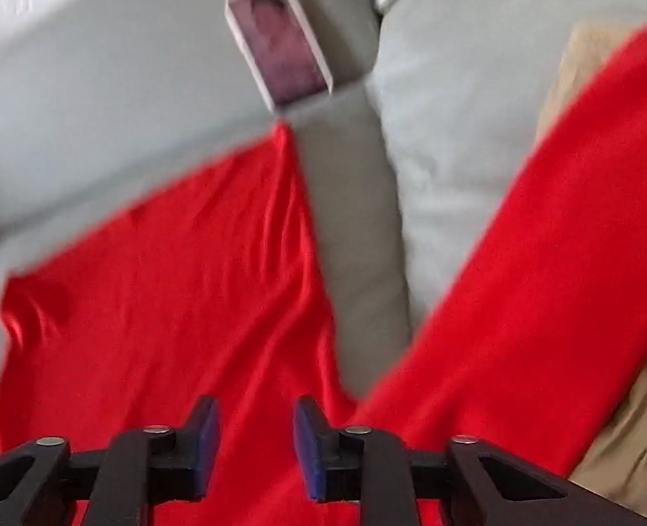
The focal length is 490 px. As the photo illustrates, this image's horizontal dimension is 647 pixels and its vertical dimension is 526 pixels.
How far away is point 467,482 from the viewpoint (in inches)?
2.99

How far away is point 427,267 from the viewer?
32.5cm

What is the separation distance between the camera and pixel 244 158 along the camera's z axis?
0.501m

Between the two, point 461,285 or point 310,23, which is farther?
point 310,23

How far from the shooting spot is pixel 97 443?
320 millimetres

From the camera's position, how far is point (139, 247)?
479mm

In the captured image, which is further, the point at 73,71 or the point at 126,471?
the point at 73,71

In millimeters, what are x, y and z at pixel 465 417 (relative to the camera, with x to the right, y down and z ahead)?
(60, 62, 190)

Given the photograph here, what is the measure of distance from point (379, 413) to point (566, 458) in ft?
0.315

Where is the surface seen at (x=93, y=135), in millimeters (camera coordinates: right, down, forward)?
(-315, -184, 614)

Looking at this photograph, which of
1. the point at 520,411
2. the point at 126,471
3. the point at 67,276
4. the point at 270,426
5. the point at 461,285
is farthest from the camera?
the point at 67,276

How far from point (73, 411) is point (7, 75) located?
0.537m

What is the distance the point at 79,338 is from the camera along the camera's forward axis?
42.7 cm

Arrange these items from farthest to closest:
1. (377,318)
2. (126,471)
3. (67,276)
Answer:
(67,276), (377,318), (126,471)

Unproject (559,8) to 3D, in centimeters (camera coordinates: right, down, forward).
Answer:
(19.7, -20.6, 32.5)

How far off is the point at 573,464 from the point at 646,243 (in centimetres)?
8.8

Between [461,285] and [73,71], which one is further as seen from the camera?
[73,71]

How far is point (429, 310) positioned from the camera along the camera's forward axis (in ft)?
1.006

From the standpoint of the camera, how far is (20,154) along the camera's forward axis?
0.635 meters

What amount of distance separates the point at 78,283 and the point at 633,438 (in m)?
0.512

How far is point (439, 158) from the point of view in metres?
0.356

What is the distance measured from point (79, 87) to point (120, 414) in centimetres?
47.5

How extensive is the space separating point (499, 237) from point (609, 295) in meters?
0.065
